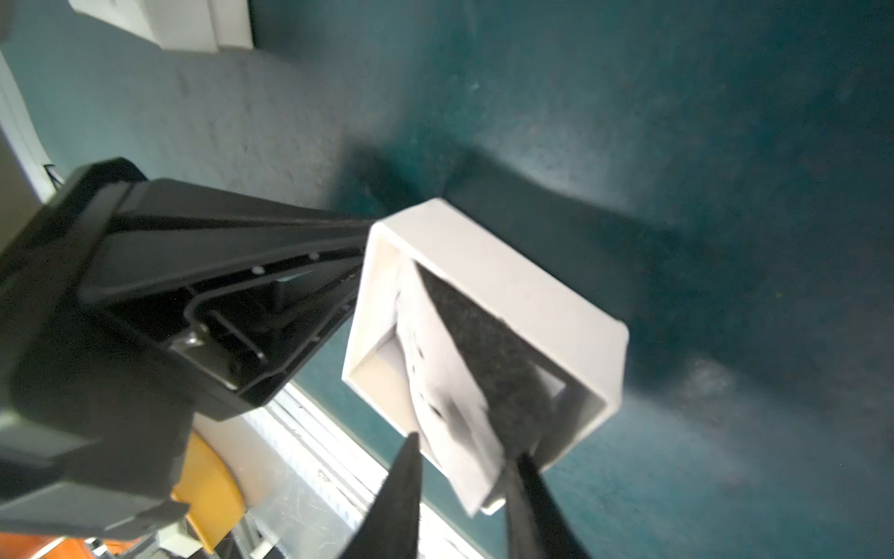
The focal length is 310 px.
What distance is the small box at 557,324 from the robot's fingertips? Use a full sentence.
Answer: The separation between the fingertips and the small box at 557,324 measures 0.05 m.
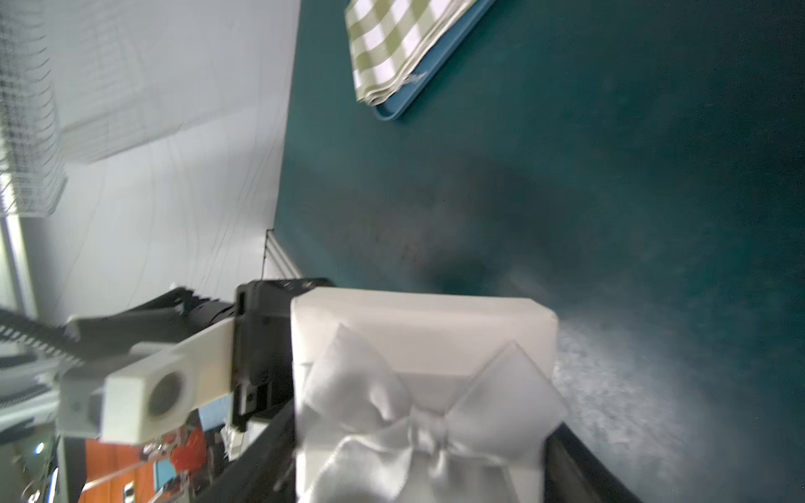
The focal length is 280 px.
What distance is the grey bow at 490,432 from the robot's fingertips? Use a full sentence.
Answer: The separation between the fingertips and the grey bow at 490,432 measures 0.04 m.
